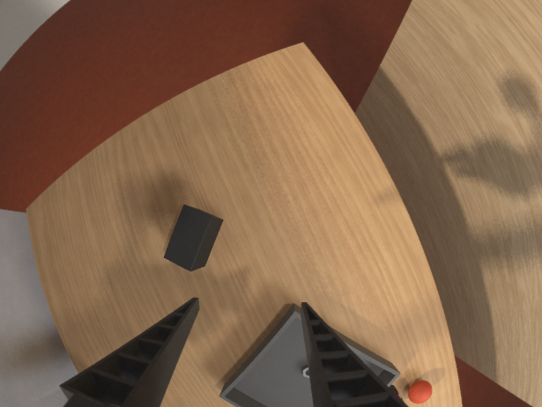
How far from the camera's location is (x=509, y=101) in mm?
250

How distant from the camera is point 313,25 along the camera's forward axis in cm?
138.5

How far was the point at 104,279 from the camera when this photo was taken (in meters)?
0.336

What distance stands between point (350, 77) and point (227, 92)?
4.105ft

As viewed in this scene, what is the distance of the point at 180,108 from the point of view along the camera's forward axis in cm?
36.5

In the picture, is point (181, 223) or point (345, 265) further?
point (345, 265)

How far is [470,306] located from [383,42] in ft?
5.499

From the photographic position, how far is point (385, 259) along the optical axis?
1.039ft

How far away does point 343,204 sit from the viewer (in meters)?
0.330

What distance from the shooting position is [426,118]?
19.86 inches

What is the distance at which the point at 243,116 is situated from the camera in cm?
35.6

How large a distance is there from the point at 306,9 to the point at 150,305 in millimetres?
2002

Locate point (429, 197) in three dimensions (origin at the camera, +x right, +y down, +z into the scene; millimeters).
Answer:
(488, -18, 642)

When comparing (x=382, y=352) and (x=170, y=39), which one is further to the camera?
(x=170, y=39)

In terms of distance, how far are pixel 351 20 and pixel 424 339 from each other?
1.938 metres

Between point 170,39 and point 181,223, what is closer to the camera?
point 181,223

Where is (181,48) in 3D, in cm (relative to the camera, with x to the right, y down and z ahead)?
(-63.4, -111.6, 142.1)
